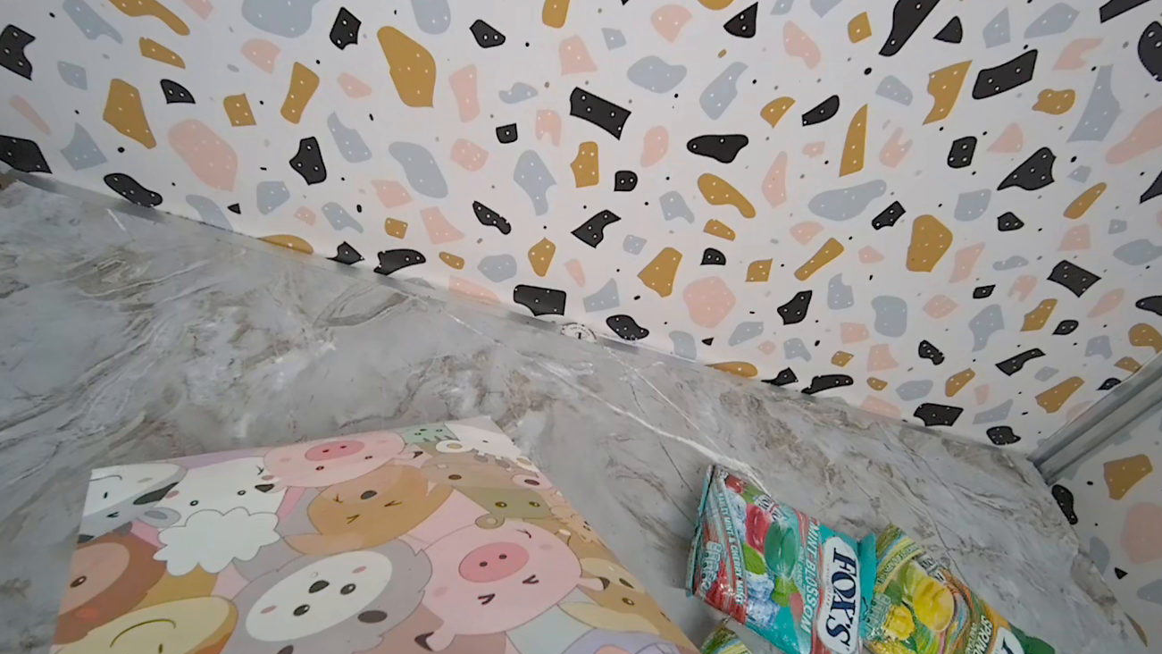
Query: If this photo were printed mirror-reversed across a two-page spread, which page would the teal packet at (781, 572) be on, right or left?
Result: left
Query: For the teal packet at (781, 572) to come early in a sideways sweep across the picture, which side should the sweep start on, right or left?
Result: right
